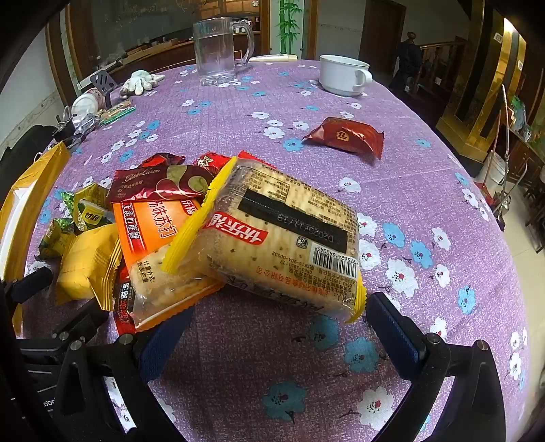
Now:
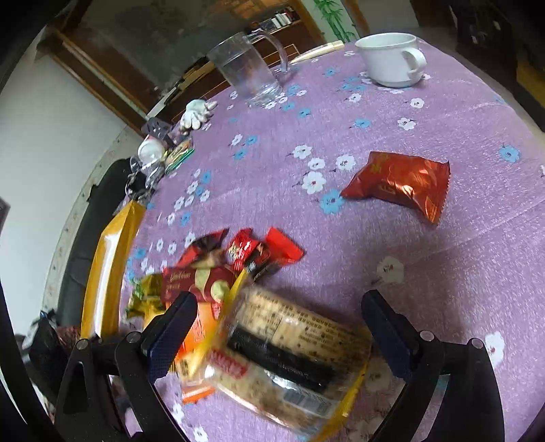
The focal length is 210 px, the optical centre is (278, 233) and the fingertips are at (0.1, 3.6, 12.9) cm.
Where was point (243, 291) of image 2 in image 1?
[245, 164]
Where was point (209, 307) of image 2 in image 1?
[179, 204]
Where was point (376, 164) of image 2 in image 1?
[336, 120]
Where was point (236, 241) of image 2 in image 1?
[207, 154]
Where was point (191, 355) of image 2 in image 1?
[155, 255]
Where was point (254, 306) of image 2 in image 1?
[261, 174]
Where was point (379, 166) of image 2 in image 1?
[338, 121]
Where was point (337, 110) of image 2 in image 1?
[290, 97]
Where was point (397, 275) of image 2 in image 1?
[356, 188]
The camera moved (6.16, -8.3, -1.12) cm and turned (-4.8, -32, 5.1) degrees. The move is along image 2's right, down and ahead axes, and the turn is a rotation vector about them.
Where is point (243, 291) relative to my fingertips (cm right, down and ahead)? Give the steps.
Same point in image 1: (245, 164)
Lens distortion: small
Corrected for the turn = (245, 164) rotated by (4.8, 32, -5.1) degrees = (360, 136)
Parallax in y = 136 - 291 = -155 px
Pixels from centre = 136 - 233 = -97 px
Depth = (focal length * move down - pixels from centre * move ahead) / parallax = (210 * (-8.3) - (-97) * (-1.12)) / (-155) = (-1743 - 108.64) / (-155) = -1851.64 / (-155) = 11.9 cm
Right of the camera = (x - centre x) * depth / focal length = (243 - 278) * 11.9 / 210 = -2.0 cm
Down from the camera = (y - centre y) * depth / focal length = (291 - 233) * 11.9 / 210 = 3.3 cm
Offset = (right, down, depth) - fingertips = (-2.0, 3.3, 11.9) - (0.1, 3.6, 12.9) = (-2.1, -0.3, -1.0) cm
Would closing now pinch that exact spot? maybe
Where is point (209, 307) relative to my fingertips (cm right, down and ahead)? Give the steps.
Same point in image 1: (179, 204)
Lens distortion: small
Corrected for the turn = (179, 204) rotated by (4.8, 32, -5.1) degrees = (300, 192)
Parallax in y = 192 - 307 = -115 px
Pixels from centre = 192 - 233 = -41 px
Depth = (focal length * move down - pixels from centre * move ahead) / parallax = (210 * (-8.3) - (-41) * (-1.12)) / (-115) = (-1743 - 45.92) / (-115) = -1788.92 / (-115) = 15.6 cm
Right of the camera: about -5.5 cm
Down from the camera: about 6.0 cm
Offset = (right, down, depth) - fingertips = (-5.5, 6.0, 15.6) - (0.1, 3.6, 12.9) = (-5.6, 2.4, 2.7) cm
Would closing now pinch that exact spot? no
